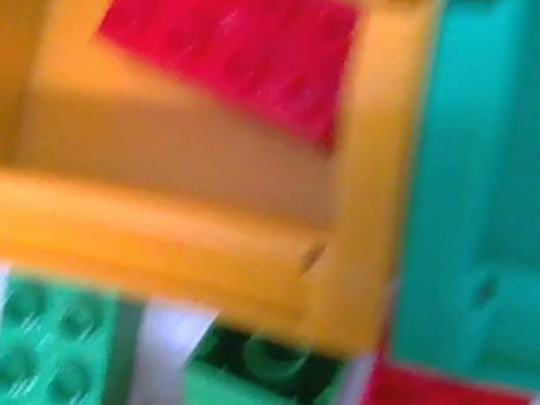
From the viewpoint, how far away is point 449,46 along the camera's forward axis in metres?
0.099

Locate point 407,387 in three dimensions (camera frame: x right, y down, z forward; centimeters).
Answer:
(2.8, 3.9, 15.2)

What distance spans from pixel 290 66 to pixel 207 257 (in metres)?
0.049

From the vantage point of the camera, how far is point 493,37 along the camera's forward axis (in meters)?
0.098

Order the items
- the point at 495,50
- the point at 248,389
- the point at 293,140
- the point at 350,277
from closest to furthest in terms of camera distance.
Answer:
the point at 495,50, the point at 350,277, the point at 248,389, the point at 293,140

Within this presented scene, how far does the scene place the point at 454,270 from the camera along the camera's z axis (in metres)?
0.119

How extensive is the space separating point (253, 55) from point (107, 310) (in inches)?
2.75

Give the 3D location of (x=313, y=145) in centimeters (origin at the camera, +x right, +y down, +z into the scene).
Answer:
(1.1, -1.4, 17.9)

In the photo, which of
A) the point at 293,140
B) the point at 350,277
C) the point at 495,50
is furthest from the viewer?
the point at 293,140

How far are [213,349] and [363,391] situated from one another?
0.123 ft

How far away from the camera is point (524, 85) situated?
171 mm

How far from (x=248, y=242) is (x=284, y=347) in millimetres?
34

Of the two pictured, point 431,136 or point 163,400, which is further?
point 163,400

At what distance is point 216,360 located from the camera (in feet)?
0.519

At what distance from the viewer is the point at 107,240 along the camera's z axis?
150 mm

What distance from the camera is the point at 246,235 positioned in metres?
0.138

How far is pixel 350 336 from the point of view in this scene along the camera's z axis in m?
0.142

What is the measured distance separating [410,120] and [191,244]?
2.23 inches

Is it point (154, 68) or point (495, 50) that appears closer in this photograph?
point (495, 50)

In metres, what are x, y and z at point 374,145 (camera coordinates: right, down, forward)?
(0.015, -0.008, 0.108)

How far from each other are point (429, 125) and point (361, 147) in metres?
0.011

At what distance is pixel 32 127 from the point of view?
0.197 meters
